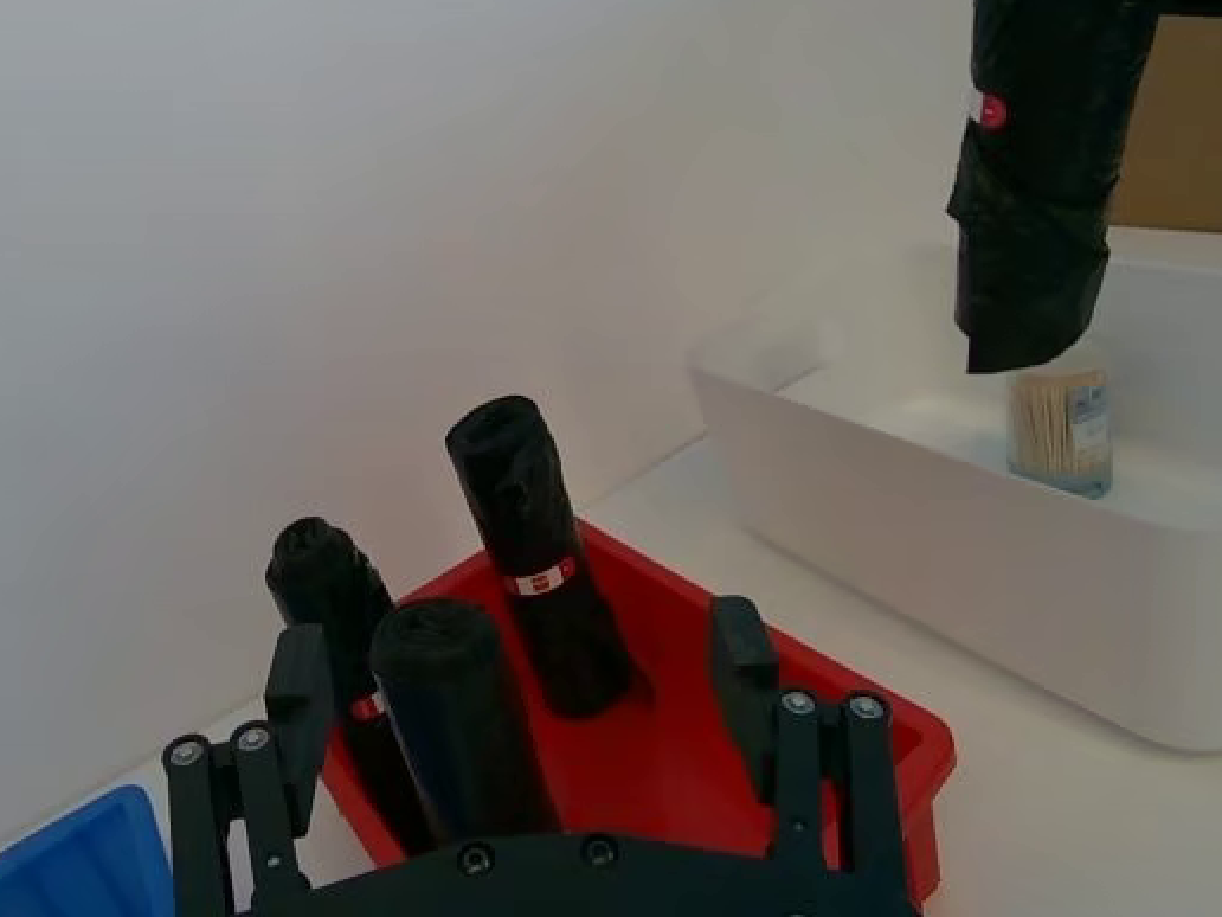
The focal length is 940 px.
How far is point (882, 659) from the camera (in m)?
0.444
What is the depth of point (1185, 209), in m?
0.770
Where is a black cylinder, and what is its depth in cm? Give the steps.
Position in the image: (446, 681)
Opposite edges: (401, 743), (522, 703)
Size in the image = sqrt((522 - 401)**2 + (743 - 703)**2) = 127 px
Actual size ~ 3.9 cm
Distance = focal length * actual size / size in the image = 940 * 3.9 / 127 = 28.9 cm
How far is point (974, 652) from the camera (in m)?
0.423
